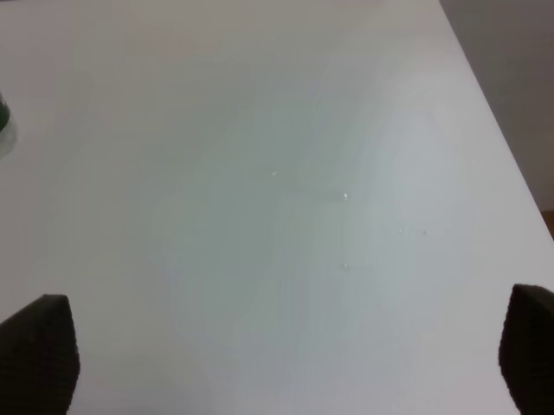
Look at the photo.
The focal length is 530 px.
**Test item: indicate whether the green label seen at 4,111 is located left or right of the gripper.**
left

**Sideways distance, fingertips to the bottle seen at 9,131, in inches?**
8.6 inches left

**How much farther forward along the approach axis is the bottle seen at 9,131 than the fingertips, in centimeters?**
~34.3 centimeters

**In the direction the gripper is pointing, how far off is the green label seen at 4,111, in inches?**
~13.4 inches

